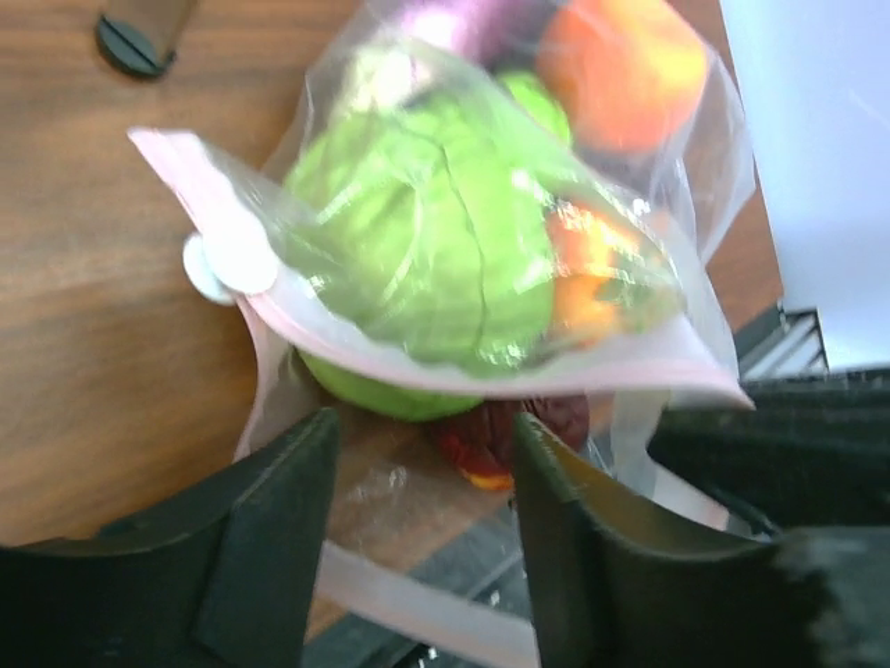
Along the approach direction, how far must the gripper still advance to reach the orange fruit at pixel 622,63 (centimetres)? A rough figure will do. Number only.
15

Sideways distance, fingertips to the orange fruit at pixel 622,63 (centimetres)? A rough figure will do.
8 to the right

